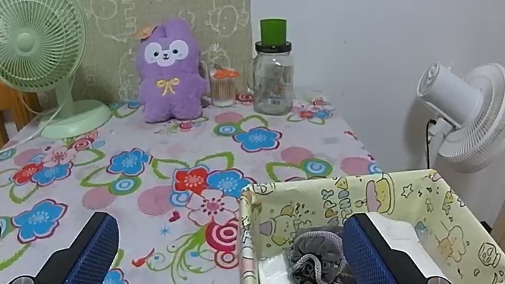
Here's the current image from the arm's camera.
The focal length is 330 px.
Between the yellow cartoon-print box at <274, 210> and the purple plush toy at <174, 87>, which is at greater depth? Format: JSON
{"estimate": "purple plush toy"}
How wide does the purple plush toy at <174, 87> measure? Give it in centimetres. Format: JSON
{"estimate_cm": 12.6}
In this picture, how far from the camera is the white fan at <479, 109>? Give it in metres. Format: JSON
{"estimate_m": 0.599}
